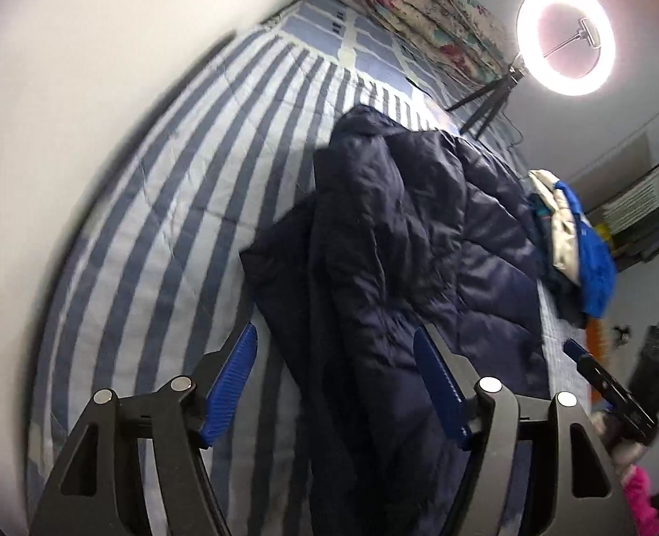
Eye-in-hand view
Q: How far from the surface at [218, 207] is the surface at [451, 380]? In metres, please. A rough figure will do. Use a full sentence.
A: The surface at [451, 380] and the surface at [218, 207] are 0.16 m apart.
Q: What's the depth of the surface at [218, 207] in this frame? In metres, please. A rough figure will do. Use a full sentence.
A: The surface at [218, 207] appears at a camera distance of 0.17 m.
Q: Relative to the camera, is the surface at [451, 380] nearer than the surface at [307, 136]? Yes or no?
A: yes
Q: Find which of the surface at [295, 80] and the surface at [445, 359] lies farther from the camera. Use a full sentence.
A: In this photo, of the surface at [295, 80] and the surface at [445, 359], the more distant one is the surface at [295, 80].
